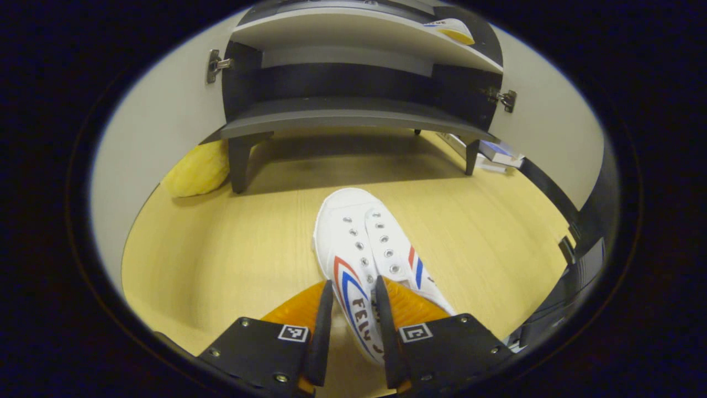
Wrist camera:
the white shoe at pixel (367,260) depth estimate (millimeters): 159
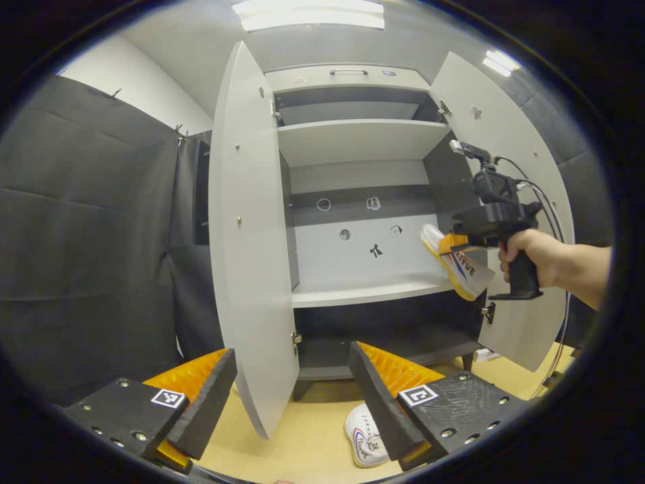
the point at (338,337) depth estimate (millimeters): 626
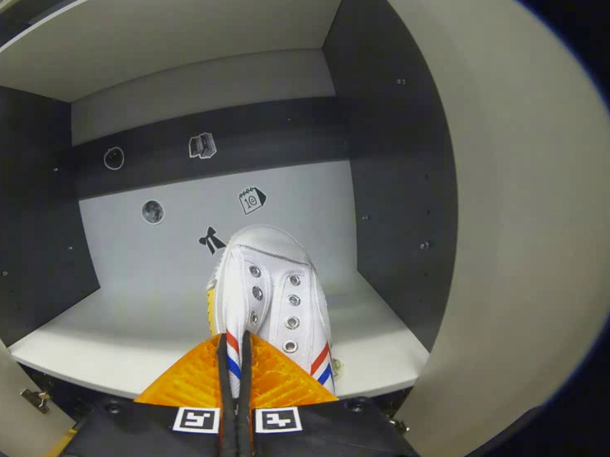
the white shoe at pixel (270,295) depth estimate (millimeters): 152
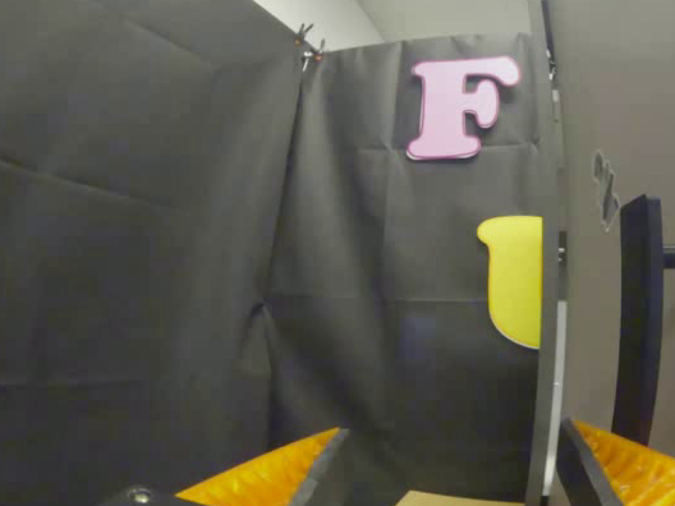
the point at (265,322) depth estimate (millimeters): 1104
